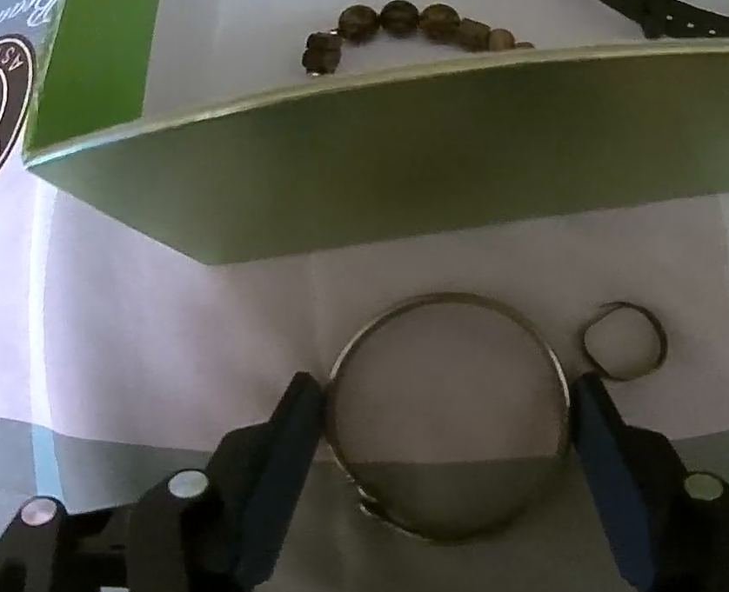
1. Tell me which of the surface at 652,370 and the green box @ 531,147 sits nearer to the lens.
The green box @ 531,147.
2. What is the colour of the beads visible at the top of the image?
Brown
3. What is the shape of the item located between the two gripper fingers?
It is a thin, roughly circular hoop.
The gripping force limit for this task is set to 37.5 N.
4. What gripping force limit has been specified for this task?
37.5 N
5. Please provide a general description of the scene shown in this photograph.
Two dark gripper fingers are positioned on either side of a thin metallic hoop resting on a pale cloth-like surface with grey and light blue bands. A smaller ring-like item lies to the right, and an open green box stands behind them. Inside the box are a string of brown beads and part of a dark strap with small light dots or holes.
